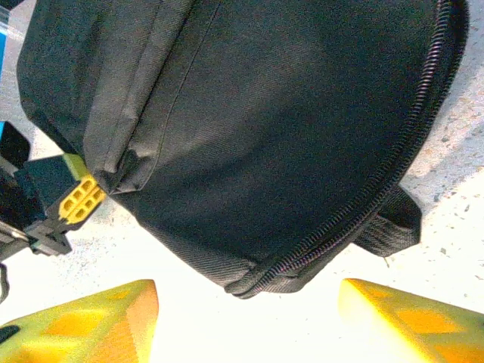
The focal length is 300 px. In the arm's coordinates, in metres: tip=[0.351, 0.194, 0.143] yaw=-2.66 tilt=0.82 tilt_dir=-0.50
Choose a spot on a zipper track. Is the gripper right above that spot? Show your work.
Zipper track: pixel (416, 130)
Spot straight below the gripper: (307, 276)
Error right in the image ≈ 0.052 m
Error up in the image ≈ 0.062 m
Image right, in the arm's axes = (cos(yaw), sin(yaw)) = (cos(-2.66), sin(-2.66)) = (-0.886, -0.463)
Image up, in the arm's axes = (-sin(yaw), cos(yaw)) = (0.463, -0.886)
Move = error right * image right + error up * image up = 0.052 * (-0.886, -0.463) + 0.062 * (0.463, -0.886) = (-0.017, -0.079) m
Target = tip + move = (0.351, 0.194) + (-0.017, -0.079) = (0.334, 0.115) m
Length of the move = sqrt((-0.017)^2 + (-0.079)^2) = 0.081 m
Lined up (within 0.02 m)? 0.081 >= 0.02, so no
